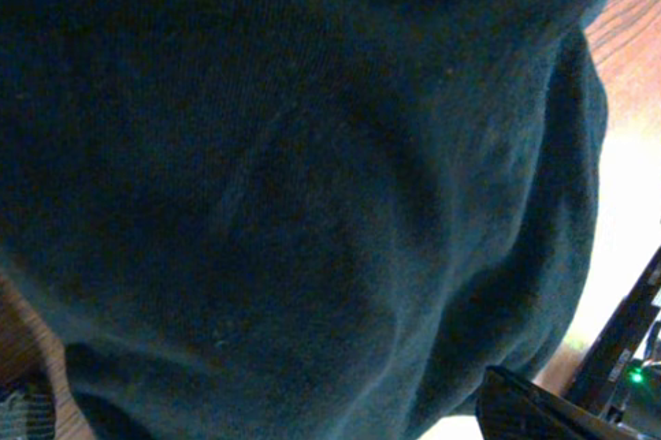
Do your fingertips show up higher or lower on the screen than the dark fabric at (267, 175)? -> Lower.
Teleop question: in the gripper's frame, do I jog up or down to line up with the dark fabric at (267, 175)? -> Up.
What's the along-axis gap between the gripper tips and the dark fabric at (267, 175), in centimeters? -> About 0.7 cm.
